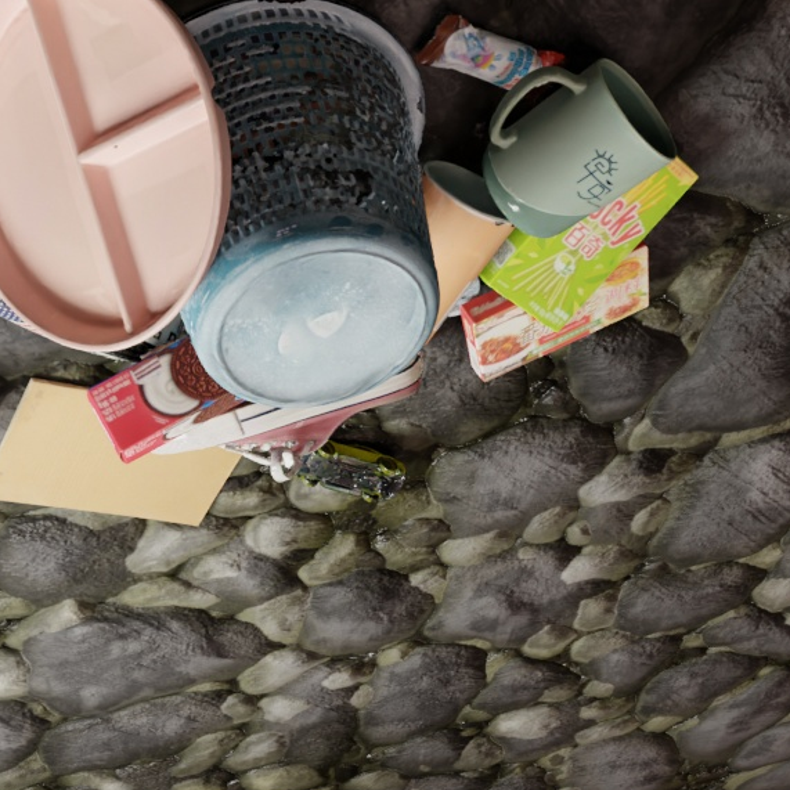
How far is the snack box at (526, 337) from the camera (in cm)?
101.9
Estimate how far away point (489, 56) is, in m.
0.833
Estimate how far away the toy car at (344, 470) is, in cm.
114.9
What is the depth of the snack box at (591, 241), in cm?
94.2
